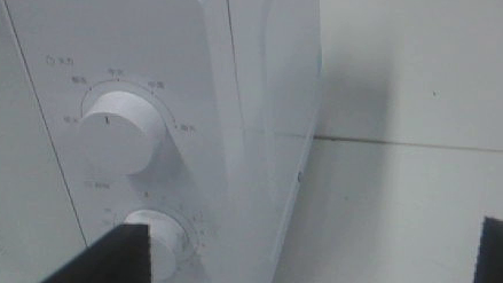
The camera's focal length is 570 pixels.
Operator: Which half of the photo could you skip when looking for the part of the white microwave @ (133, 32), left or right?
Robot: Right
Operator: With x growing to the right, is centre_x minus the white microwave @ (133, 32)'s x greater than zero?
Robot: Yes
